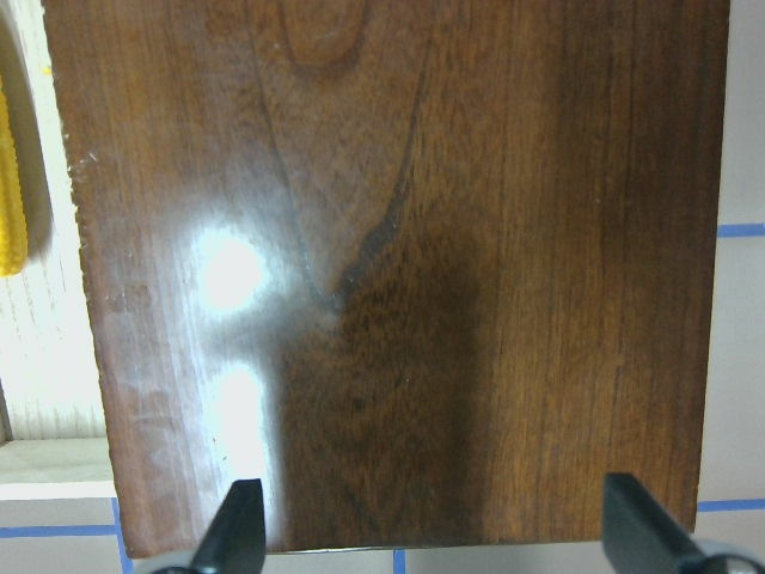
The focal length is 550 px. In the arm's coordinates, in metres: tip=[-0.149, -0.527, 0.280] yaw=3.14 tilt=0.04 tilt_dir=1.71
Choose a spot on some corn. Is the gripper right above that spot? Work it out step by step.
Corn: at (12, 212)
Going straight down, the gripper lands at: (415, 395)
Error right in the picture ≈ -0.205 m
Error up in the picture ≈ 0.083 m
Picture right, in the arm's axes = (cos(yaw), sin(yaw)) = (cos(3.14), sin(3.14)) = (-1.000, 0.002)
Picture up, in the arm's axes = (-sin(yaw), cos(yaw)) = (-0.002, -1.000)
Move = error right * picture right + error up * picture up = -0.205 * (-1.000, 0.002) + 0.083 * (-0.002, -1.000) = (0.205, -0.083) m
New position = tip + move = (-0.149, -0.527) + (0.205, -0.083) = (0.056, -0.610) m
Distance to move = sqrt(0.205^2 + (-0.083)^2) = 0.221 m
Lined up (within 0.02 m)? 0.221 >= 0.02, so no
